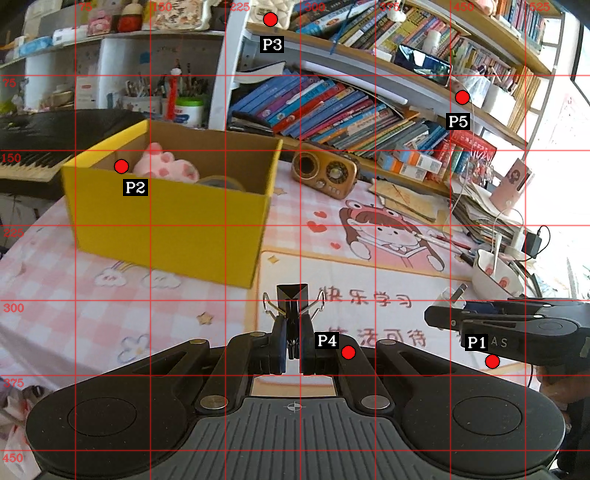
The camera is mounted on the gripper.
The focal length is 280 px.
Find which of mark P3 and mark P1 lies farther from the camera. Mark P3
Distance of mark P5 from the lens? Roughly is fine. Approximately 56 centimetres
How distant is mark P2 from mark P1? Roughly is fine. Approximately 63 centimetres
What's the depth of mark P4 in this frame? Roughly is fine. Approximately 8 centimetres
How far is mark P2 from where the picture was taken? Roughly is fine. Approximately 34 centimetres
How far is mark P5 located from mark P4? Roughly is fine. Approximately 79 centimetres
